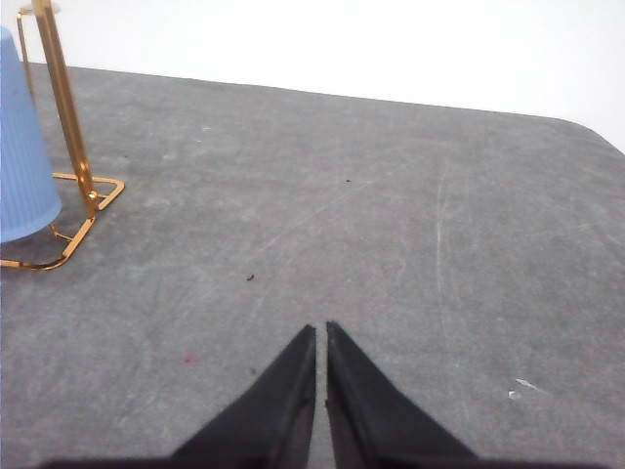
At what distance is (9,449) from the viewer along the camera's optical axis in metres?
0.197

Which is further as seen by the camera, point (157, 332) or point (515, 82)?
point (515, 82)

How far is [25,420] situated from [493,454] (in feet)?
0.745

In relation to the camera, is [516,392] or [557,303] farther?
[557,303]

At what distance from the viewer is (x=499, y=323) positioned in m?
0.298

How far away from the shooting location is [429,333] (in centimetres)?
28.4

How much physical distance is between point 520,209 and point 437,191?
81mm

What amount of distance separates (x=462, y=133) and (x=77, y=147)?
0.471 m

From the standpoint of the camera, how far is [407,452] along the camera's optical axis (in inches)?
2.64

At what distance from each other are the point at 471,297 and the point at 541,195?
8.29 inches

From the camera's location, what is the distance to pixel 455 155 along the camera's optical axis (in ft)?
1.752

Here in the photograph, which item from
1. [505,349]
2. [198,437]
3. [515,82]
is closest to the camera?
[198,437]

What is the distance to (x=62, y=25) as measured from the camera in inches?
25.53

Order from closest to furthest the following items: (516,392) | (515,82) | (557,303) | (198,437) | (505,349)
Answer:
(198,437)
(516,392)
(505,349)
(557,303)
(515,82)

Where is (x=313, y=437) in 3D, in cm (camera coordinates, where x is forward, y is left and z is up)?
(21.9, 0.3, -10.1)

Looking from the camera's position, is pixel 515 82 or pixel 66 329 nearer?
pixel 66 329

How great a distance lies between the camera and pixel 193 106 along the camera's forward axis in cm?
58.4

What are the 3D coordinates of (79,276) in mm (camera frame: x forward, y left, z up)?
(296, 161, -28)

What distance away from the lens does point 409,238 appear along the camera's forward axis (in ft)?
1.228

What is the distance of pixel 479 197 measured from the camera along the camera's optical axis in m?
0.450

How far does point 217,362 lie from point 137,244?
131 millimetres

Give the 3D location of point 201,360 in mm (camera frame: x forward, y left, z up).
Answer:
(250, 67, -72)

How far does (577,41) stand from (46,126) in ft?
2.276
